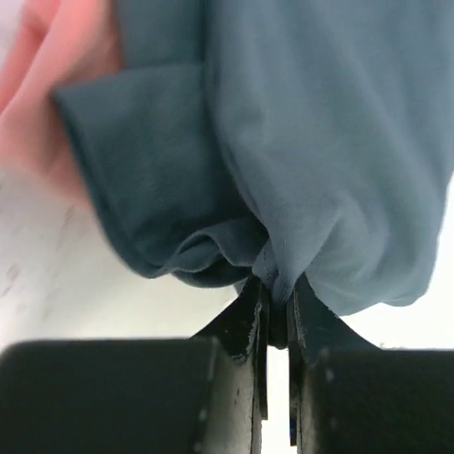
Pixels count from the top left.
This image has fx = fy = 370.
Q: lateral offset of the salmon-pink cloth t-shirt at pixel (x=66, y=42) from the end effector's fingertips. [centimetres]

left: 7.1cm

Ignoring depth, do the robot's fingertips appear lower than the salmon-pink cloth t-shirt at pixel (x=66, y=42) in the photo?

yes

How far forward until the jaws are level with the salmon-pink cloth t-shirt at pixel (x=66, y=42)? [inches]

1.8in

